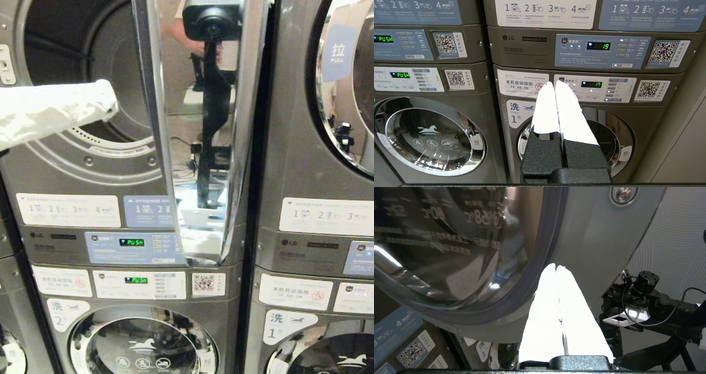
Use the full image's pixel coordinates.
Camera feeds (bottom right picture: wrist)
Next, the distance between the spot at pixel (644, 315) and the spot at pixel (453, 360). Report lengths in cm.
74.7 centimetres.
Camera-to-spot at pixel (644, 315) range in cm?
52.8 centimetres.
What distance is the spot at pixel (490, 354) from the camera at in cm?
89.6 centimetres.
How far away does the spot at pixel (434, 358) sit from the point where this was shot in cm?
59.9 centimetres.
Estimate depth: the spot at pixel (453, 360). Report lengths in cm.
70.8 centimetres.
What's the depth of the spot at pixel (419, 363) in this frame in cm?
54.2 centimetres.
